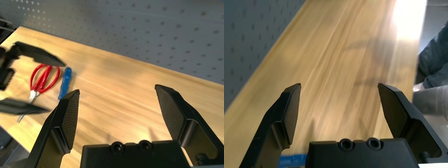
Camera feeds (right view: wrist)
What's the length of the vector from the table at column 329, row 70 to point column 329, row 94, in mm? They're about 51 mm apart.
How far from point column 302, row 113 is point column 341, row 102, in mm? roughly 73 mm
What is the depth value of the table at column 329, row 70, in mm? 287 mm, roughly.
